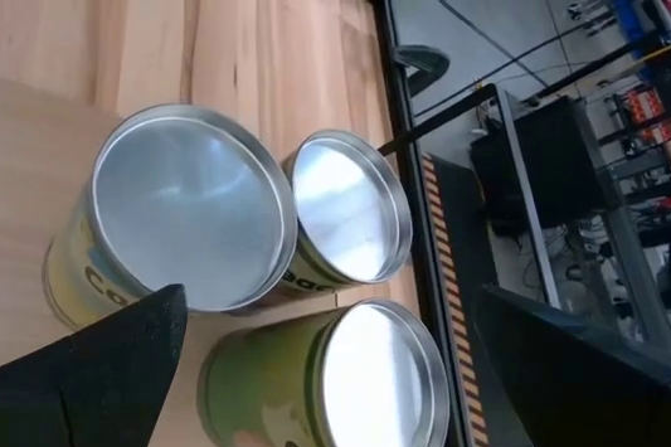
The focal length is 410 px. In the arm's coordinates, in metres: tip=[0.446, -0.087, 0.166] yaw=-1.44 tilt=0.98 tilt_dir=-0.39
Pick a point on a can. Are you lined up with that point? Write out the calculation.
Can: at (321, 383)
Spot straight below the gripper: (271, 320)
Gap right in the picture: about 0.021 m
Gap up in the picture: about -0.019 m
Picture right, in the arm's axes = (cos(yaw), sin(yaw)) = (cos(-1.44), sin(-1.44)) = (0.130, -0.991)
Picture up, in the arm's axes = (-sin(yaw), cos(yaw)) = (0.991, 0.130)
Move = gap right * picture right + gap up * picture up = 0.021 * (0.130, -0.991) + (-0.019) * (0.991, 0.130) = (-0.016, -0.023) m
New position = tip + move = (0.446, -0.087) + (-0.016, -0.023) = (0.430, -0.110) m
Distance to move = sqrt((-0.016)^2 + (-0.023)^2) = 0.028 m
Lined up (within 0.02 m)? 0.028 >= 0.02, so no
